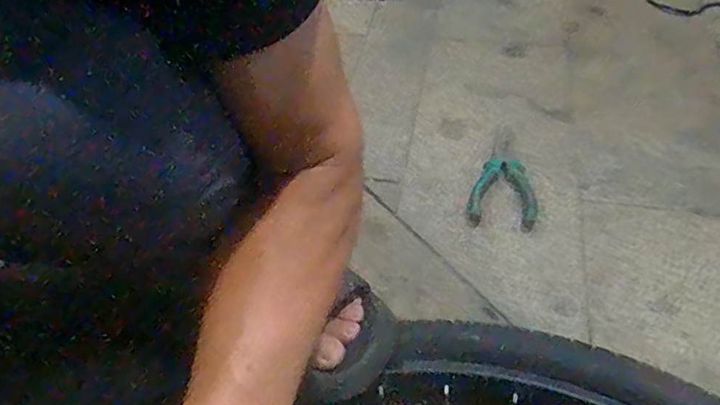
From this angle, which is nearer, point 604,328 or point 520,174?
point 604,328

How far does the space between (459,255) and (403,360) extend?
0.152 m

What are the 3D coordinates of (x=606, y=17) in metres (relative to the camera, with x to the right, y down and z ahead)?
(0.375, -0.282, 0.862)

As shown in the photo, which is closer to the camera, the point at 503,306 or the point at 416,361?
the point at 416,361

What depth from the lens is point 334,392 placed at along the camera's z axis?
451 millimetres

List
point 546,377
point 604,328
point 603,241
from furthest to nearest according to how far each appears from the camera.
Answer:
1. point 603,241
2. point 604,328
3. point 546,377

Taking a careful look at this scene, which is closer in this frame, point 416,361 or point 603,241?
point 416,361

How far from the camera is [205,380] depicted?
272 mm

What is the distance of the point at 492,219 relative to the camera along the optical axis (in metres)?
0.613

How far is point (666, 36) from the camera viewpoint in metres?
0.841

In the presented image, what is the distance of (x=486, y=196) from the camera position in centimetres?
63.0

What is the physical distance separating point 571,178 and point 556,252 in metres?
0.109

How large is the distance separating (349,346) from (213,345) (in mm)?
206

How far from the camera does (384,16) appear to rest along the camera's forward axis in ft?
2.848

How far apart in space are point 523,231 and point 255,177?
34.5 centimetres

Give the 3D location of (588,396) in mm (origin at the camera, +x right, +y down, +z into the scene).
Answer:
(177, 151, 436)

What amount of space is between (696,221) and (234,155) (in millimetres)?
513

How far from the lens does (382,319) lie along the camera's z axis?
493 mm

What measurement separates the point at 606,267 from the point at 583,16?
463 millimetres

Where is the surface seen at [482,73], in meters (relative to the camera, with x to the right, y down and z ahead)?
(0.171, -0.181, 0.787)

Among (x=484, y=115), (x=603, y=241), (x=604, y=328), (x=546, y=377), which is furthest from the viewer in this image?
(x=484, y=115)

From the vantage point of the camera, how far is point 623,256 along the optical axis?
0.580 meters

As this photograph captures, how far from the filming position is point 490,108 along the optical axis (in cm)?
73.7
